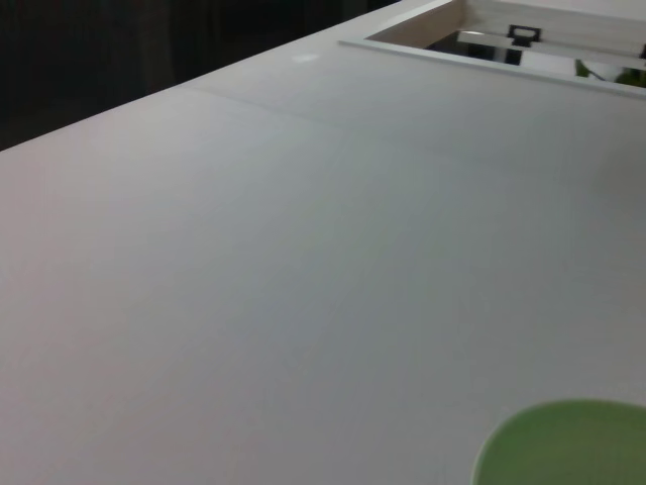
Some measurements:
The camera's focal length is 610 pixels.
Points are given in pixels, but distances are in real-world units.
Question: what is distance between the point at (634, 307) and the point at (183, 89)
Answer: Roughly 61.6 cm.

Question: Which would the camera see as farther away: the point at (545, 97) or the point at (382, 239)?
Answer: The point at (545, 97).

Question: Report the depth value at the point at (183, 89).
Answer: Roughly 83.2 cm.

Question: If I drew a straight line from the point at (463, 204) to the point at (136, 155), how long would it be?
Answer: Roughly 34.8 cm.

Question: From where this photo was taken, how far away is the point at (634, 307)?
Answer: Roughly 44.9 cm.

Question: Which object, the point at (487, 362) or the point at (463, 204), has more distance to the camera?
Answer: The point at (463, 204).

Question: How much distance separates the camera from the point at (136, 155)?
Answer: Roughly 66.5 cm.

